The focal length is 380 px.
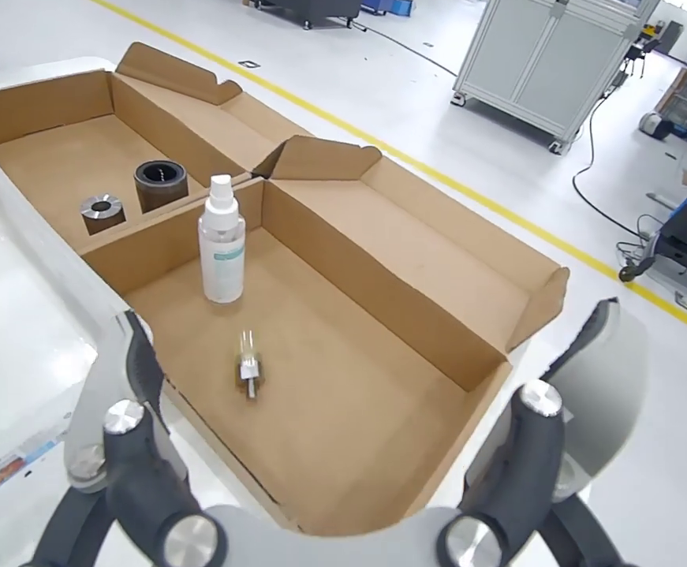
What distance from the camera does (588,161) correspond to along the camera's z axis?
2.490 metres

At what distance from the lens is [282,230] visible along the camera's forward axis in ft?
1.478

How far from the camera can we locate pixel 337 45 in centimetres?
309.6

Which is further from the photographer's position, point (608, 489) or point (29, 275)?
point (608, 489)

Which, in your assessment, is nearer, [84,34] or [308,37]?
[84,34]

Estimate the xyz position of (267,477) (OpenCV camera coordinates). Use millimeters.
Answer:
(-60, 149, 286)

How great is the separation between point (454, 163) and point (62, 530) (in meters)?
2.200

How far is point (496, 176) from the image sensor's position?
2045 millimetres

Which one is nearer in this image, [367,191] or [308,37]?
[367,191]

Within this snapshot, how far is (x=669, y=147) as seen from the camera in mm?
3210

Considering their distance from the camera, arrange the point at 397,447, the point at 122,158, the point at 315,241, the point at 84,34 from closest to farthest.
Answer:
the point at 397,447, the point at 315,241, the point at 122,158, the point at 84,34

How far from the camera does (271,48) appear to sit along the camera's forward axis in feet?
8.869

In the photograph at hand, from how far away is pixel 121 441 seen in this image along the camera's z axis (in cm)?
7.6

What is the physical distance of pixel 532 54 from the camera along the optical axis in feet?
7.188

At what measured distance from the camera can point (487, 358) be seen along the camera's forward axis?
341mm

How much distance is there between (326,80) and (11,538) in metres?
2.704

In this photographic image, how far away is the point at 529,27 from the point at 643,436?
224.6cm

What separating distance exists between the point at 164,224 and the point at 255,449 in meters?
0.223

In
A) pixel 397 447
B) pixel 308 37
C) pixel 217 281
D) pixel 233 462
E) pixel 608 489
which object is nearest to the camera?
pixel 233 462

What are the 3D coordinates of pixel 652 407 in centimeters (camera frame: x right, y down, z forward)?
(102.7, 41.2, 117.7)

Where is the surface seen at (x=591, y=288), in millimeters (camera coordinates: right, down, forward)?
(1040, 19, 1537)

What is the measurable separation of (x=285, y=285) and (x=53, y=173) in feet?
1.087

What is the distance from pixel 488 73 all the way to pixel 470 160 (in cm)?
75.6
